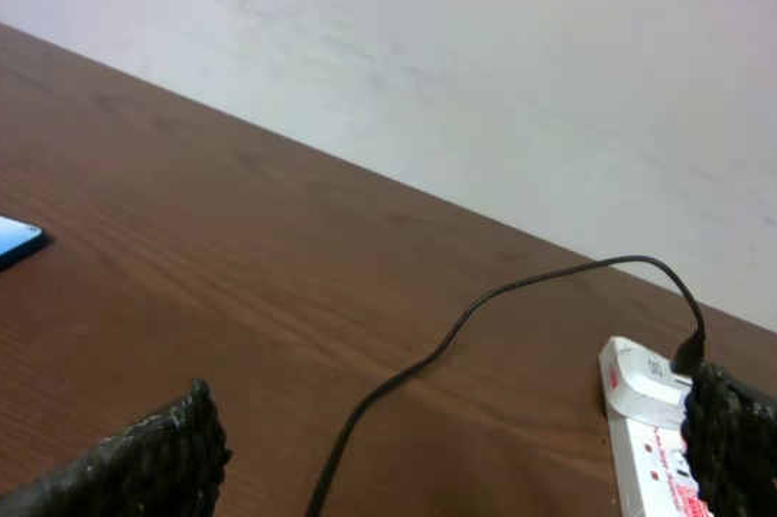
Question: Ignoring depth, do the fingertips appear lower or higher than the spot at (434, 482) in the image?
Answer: higher

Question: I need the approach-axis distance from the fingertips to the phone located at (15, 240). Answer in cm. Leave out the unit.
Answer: 21.7

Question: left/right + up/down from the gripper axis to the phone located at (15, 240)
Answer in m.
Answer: left 0.292, then down 0.051

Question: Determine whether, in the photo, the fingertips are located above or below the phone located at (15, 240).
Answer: below

